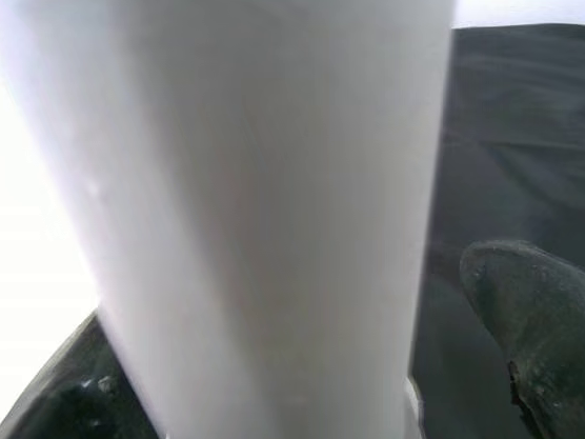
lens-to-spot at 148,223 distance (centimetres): 6.3
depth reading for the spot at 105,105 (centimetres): 7.1
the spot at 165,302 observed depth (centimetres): 6.7
